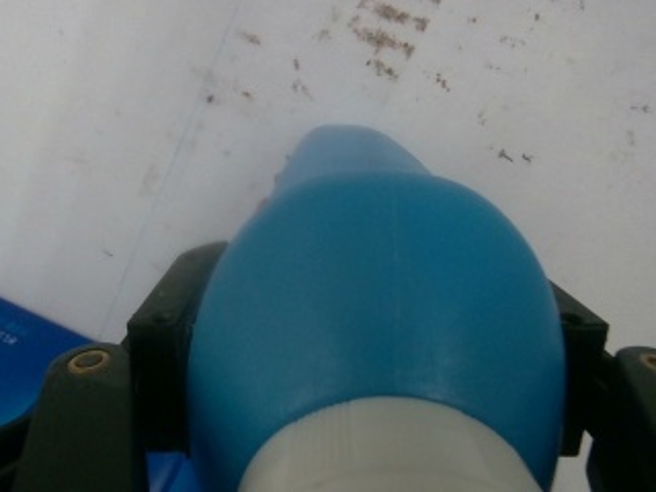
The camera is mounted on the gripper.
**Question:** Is the blue bottle located at (380, 298) or the point at (165, 234) the nearer one? Format: JSON
**Answer:** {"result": "blue bottle located at (380, 298)"}

**Question:** Estimate the distance between the camera and the point at (591, 285). In centimetres, please. Format: JSON
**Answer:** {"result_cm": 22.8}

**Question:** For this image, determine the depth of the point at (244, 394). In centimetres, please. Format: JSON
**Answer:** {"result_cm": 5.8}

**Question:** How far is the point at (591, 285) to the blue bottle located at (380, 298)? In centimetres, please. Format: JSON
**Answer:** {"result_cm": 21.0}

